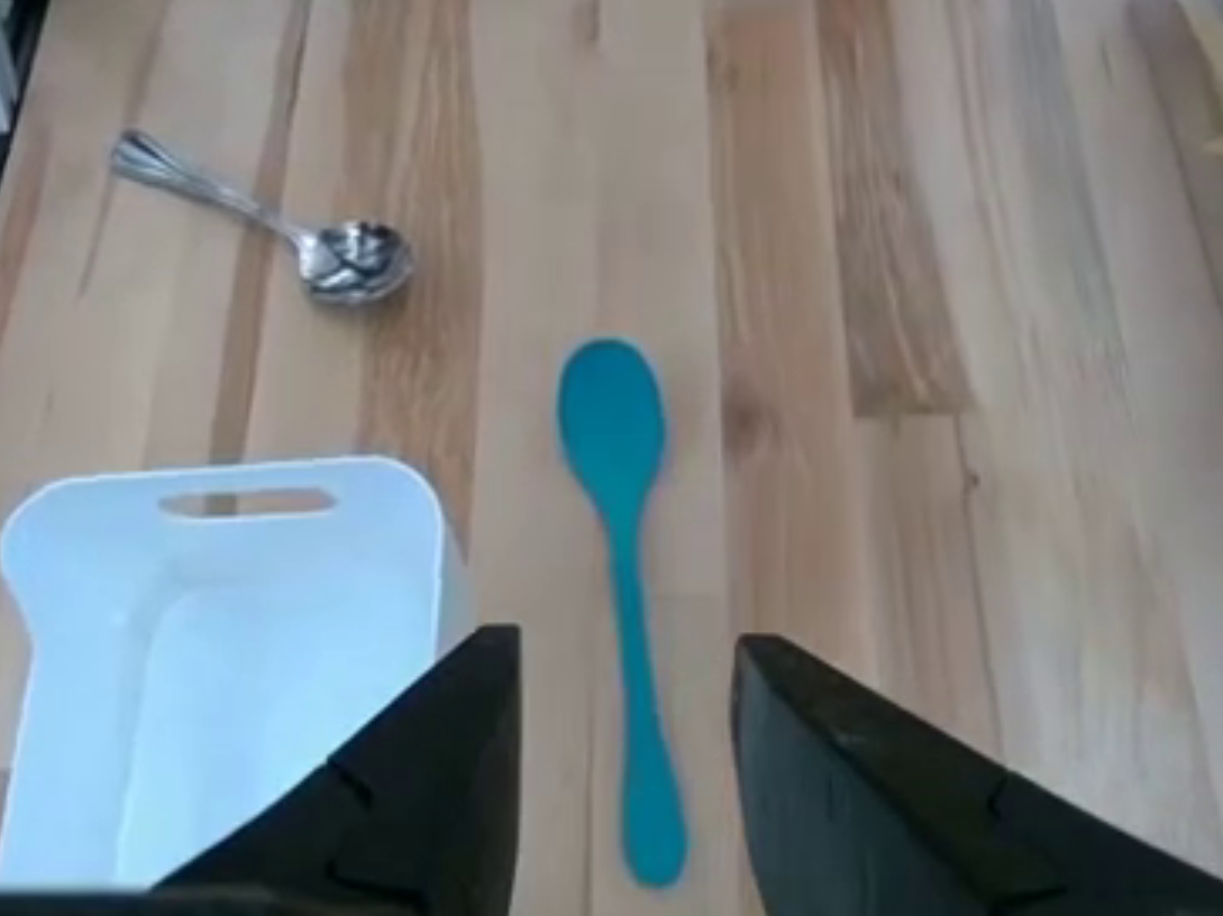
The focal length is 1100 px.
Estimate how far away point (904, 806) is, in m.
0.07
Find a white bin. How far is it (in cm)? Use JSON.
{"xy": [234, 631], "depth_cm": 38.4}
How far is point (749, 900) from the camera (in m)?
0.32
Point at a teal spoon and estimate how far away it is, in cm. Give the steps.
Position in the image: (608, 382)
Opposite edges: (600, 340), (676, 877)
Span in pixels = √((676 - 600)² + (877 - 340)²) = 542 px
Physical span ≈ 17.7 cm
Distance from the camera = focal length · physical span / span in pixels = 1100 · 17.7 / 542 = 35.9 cm
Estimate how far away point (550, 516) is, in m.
0.38
